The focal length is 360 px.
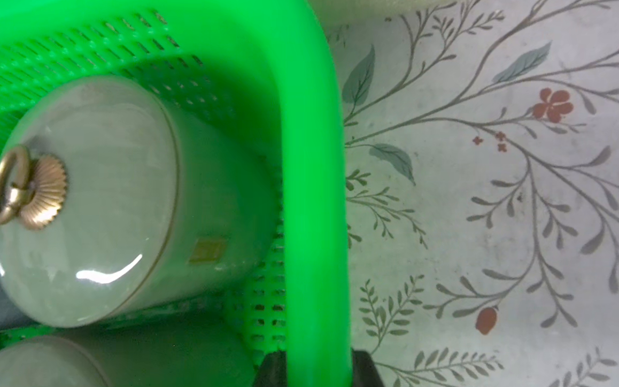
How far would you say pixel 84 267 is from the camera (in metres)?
0.108

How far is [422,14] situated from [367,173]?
0.280 feet

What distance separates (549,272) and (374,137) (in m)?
0.096

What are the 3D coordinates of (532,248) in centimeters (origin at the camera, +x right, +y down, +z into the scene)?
(9.8, 2.2, 15.7)

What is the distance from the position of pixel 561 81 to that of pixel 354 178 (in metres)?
0.105

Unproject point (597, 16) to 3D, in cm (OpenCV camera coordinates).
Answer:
(13.4, -7.7, 15.9)

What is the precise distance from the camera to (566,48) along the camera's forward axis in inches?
6.36

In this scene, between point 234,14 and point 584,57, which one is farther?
point 584,57

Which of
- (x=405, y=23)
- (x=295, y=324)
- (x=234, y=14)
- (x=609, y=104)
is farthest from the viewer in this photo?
(x=405, y=23)

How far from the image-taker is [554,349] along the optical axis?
15.0 cm

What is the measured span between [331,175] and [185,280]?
70mm

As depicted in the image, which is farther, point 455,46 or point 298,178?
point 455,46

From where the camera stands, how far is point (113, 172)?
0.358ft

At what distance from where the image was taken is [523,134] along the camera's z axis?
0.163m

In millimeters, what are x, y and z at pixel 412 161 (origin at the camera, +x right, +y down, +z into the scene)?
(52, -15, 178)

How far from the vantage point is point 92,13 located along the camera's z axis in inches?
5.06

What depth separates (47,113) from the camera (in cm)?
11.9

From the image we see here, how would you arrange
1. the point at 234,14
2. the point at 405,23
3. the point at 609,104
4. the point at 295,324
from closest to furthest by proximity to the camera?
the point at 295,324 → the point at 234,14 → the point at 609,104 → the point at 405,23

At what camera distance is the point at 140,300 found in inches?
4.55

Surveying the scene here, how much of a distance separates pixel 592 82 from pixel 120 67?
210 millimetres

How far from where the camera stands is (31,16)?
0.133m

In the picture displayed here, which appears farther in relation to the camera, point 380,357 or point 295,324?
point 380,357

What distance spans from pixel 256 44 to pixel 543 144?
0.136 metres
